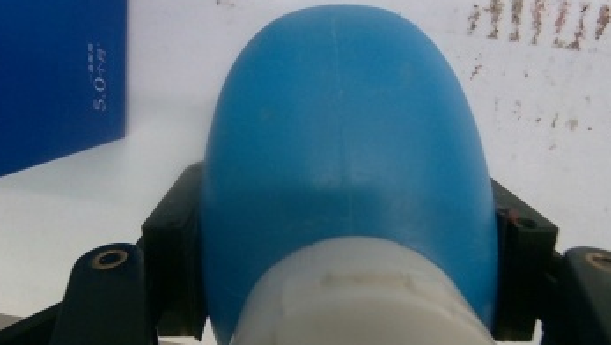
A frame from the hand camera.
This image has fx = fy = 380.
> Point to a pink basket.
No pink basket in view, so I can't say.
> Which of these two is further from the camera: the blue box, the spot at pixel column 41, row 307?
The spot at pixel column 41, row 307.
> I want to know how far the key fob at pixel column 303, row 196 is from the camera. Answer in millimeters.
I can't answer that: there isn't a key fob in the photo.
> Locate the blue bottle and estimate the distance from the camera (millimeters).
column 344, row 141, 73mm
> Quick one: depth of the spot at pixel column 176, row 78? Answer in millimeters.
217mm.
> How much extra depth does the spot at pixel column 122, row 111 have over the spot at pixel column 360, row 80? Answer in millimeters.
139mm.
